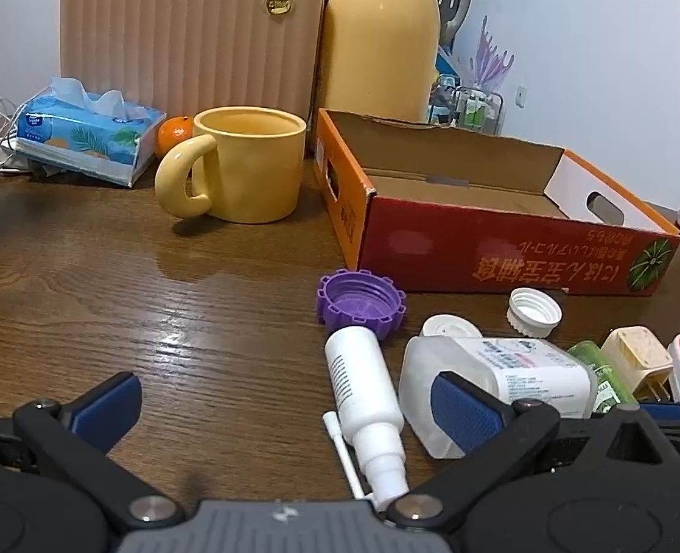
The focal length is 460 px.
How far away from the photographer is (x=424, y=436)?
0.653ft

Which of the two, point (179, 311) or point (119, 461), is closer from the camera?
point (119, 461)

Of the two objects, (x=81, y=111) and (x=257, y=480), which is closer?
(x=257, y=480)

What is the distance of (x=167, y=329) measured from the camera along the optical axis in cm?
25.3

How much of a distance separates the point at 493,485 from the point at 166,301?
0.25 meters

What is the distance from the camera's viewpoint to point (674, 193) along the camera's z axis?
0.91 m

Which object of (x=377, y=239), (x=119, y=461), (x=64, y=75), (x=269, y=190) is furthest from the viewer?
(x=64, y=75)

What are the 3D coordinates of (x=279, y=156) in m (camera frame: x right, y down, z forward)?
(-0.047, -0.095, 0.350)

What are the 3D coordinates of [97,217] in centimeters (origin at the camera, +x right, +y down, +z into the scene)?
(-20.4, -4.9, 34.4)

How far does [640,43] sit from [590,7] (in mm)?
337

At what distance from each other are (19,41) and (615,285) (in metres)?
3.24

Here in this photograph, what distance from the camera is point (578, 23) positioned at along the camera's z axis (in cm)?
129.8

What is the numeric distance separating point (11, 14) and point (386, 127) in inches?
118.21

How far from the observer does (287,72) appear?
18.12 inches

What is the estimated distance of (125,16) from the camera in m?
0.40

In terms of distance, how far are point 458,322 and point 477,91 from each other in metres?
1.97

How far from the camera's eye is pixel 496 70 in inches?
80.94

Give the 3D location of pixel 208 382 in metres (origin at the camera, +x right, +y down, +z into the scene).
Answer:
(-0.067, 0.056, 0.225)

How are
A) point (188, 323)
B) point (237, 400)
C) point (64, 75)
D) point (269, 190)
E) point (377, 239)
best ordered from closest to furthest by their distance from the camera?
point (237, 400) → point (188, 323) → point (377, 239) → point (269, 190) → point (64, 75)

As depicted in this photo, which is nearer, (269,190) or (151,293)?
(151,293)

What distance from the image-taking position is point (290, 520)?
5.7 cm

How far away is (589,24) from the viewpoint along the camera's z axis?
1231 millimetres

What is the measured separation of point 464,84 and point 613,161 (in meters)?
1.52
